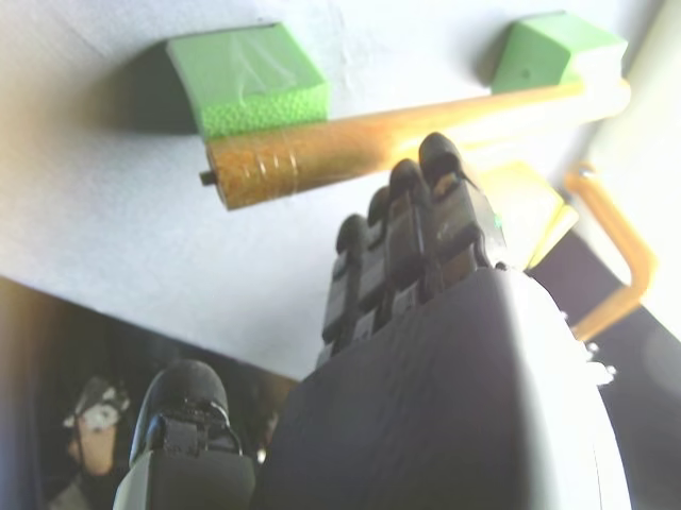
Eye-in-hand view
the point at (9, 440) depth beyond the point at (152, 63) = 22.4 cm.
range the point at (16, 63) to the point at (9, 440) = 46.7 cm.
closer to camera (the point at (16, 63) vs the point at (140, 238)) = The point at (16, 63).
